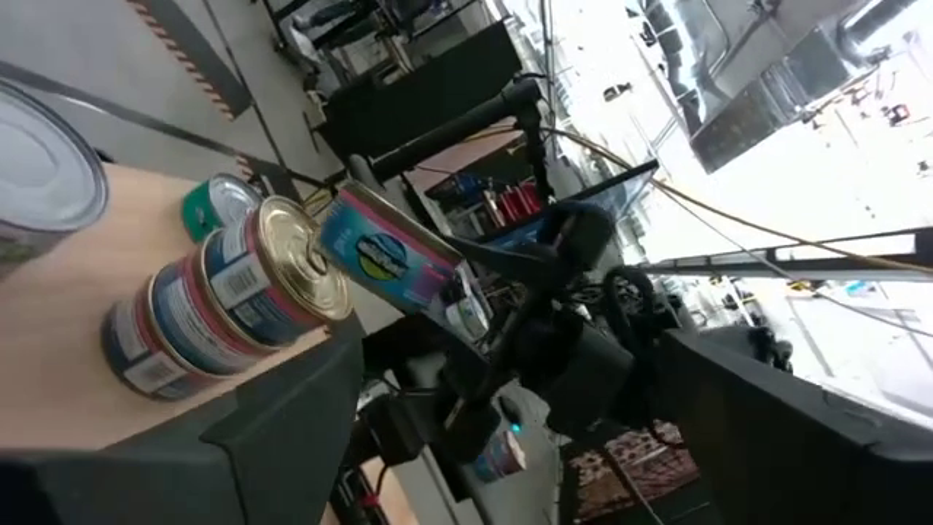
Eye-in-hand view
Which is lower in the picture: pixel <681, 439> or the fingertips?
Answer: Pixel <681, 439>.
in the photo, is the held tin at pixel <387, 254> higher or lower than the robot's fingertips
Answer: Higher.
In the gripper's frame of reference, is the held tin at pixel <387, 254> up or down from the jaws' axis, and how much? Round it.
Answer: 3 centimeters down.
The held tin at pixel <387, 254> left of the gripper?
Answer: Yes.
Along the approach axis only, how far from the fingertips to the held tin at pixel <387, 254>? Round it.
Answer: 15 centimeters.
